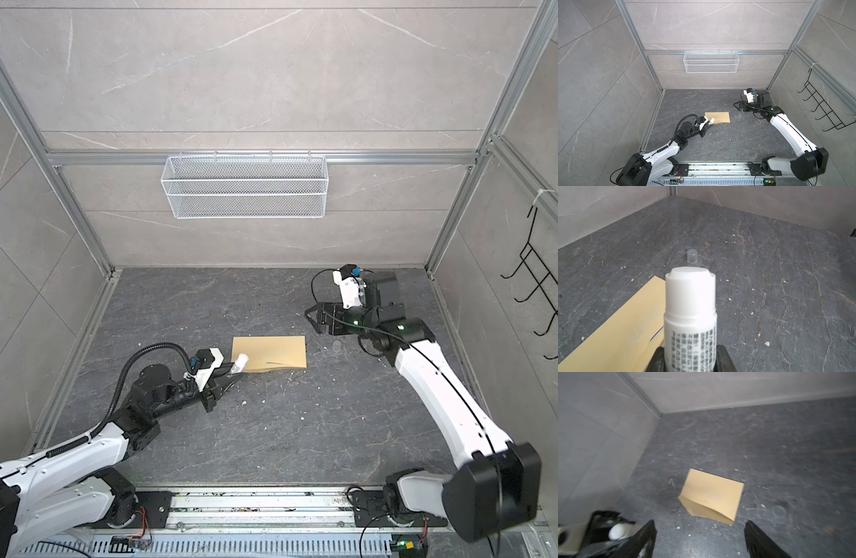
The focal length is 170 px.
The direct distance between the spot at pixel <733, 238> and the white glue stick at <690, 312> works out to 19 inches.
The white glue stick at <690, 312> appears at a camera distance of 3 inches.
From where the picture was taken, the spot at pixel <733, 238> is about 21 inches away.
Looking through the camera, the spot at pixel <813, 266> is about 18 inches away.
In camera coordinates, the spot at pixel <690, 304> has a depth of 3 inches.
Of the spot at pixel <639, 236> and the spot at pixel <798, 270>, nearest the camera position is the spot at pixel <798, 270>.
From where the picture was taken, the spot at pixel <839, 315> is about 14 inches away.
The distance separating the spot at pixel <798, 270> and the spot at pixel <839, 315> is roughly 5 inches.
